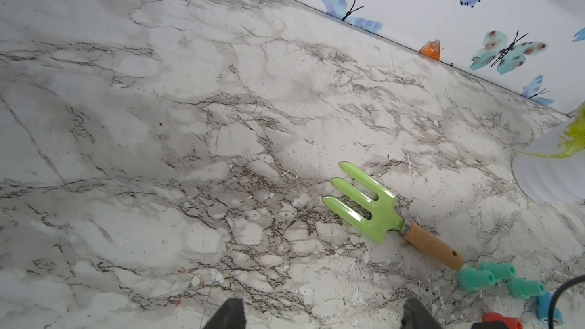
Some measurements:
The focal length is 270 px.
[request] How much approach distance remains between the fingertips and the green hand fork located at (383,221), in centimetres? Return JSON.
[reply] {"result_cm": 20.1}
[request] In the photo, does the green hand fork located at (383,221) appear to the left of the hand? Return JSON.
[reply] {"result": false}
